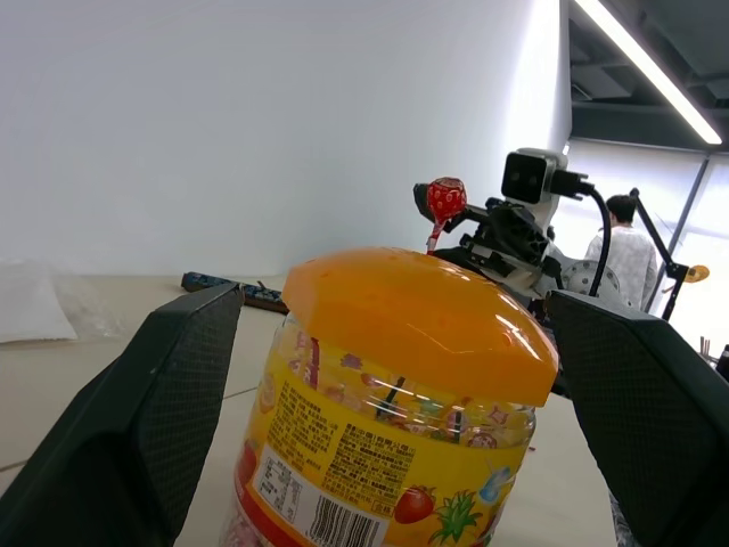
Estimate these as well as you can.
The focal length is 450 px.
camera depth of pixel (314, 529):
6 in
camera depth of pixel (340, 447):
6 in
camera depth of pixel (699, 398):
2 in
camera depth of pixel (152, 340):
3 in
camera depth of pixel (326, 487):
6 in
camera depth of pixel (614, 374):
3 in
